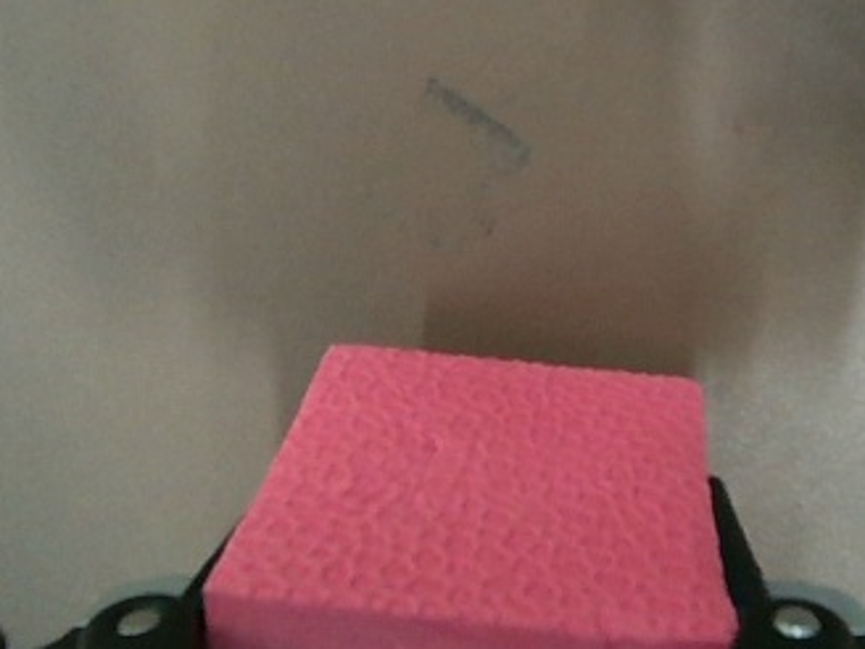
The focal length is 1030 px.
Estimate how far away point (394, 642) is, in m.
0.109
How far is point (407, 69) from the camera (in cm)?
16.3
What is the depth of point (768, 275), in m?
0.164
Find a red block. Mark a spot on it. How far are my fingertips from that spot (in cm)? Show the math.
Where the fingertips would meet: at (495, 564), depth ~ 16.4 cm
Red block: at (465, 600), depth ~ 11.0 cm
Ahead = object depth - fingertip depth = 11.0 - 16.4 = -5.4 cm
Right of the fingertips ~ 0.0 cm
Down from the fingertips ~ -1.6 cm
Straight-line distance = sqrt(ahead**2 + right**2 + down**2) = sqrt((-5.4)**2 + 0.0**2 + (-1.6)**2) = 5.6 cm
